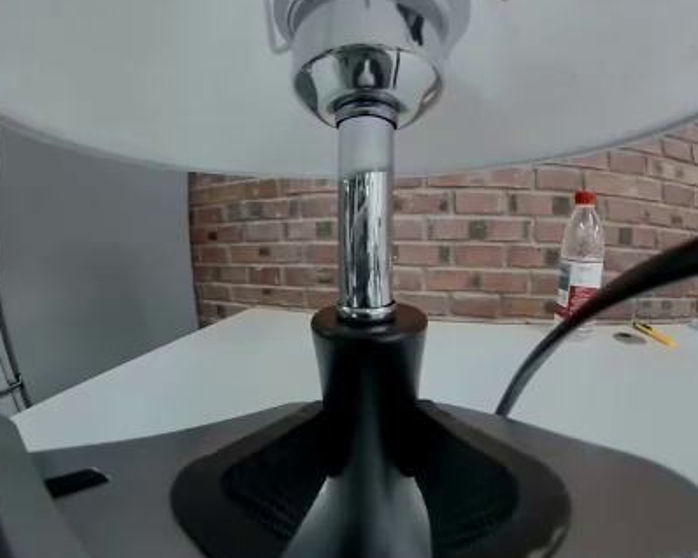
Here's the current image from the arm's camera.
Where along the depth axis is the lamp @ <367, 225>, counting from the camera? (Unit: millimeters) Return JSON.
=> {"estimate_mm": 78}
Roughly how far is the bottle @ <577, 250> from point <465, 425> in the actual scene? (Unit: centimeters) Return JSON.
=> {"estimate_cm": 37.8}
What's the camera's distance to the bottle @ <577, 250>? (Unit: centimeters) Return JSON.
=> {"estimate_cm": 30.1}
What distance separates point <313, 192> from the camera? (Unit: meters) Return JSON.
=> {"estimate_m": 0.625}
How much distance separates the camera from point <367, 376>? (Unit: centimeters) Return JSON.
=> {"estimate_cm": 7.9}
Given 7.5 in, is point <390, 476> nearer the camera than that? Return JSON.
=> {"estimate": true}
